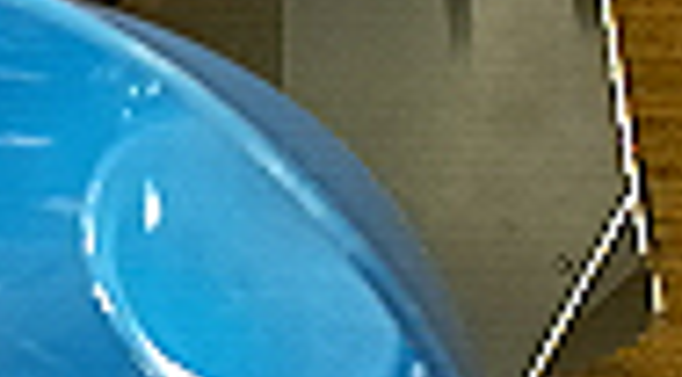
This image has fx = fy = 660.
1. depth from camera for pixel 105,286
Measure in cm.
18.9 cm
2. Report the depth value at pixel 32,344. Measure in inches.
7.1 in
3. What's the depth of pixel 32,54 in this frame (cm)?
14.2 cm
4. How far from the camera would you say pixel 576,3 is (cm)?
44.0 cm
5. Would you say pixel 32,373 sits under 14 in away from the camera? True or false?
True
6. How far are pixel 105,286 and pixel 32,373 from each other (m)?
0.030 m
